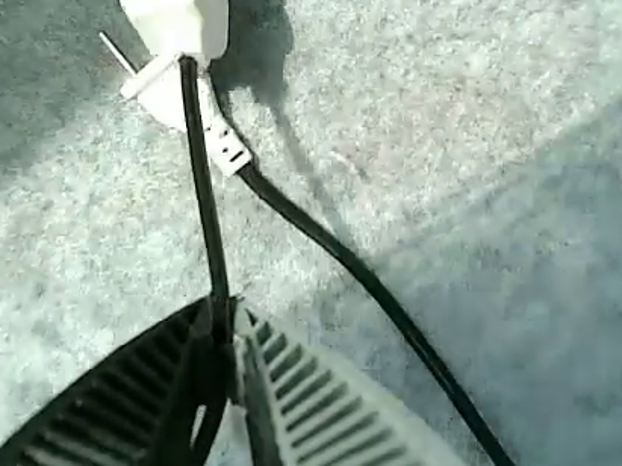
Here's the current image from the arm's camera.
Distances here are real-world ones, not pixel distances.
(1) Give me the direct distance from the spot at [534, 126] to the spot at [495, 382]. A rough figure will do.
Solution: Around 8 cm.
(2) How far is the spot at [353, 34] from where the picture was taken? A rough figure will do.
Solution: It's 19 cm away.
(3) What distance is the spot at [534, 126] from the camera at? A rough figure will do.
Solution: 19 cm or so.
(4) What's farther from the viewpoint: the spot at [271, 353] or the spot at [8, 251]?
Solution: The spot at [8, 251] is further away.
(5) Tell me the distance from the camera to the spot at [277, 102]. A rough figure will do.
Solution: 19 cm.
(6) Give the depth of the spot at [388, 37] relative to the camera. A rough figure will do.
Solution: Roughly 19 cm.
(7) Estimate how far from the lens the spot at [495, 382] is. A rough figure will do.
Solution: It's about 21 cm away.
